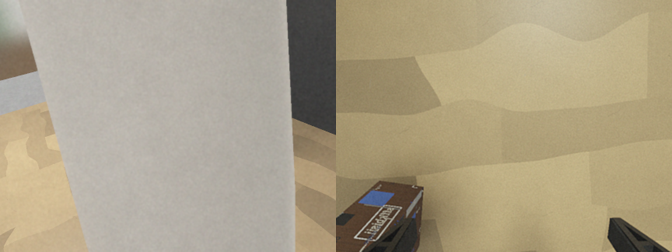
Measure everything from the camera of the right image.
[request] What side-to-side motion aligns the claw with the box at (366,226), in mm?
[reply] My estimate is 93 mm to the left.
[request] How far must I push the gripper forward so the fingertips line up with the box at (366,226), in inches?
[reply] Close to 2.5 in.
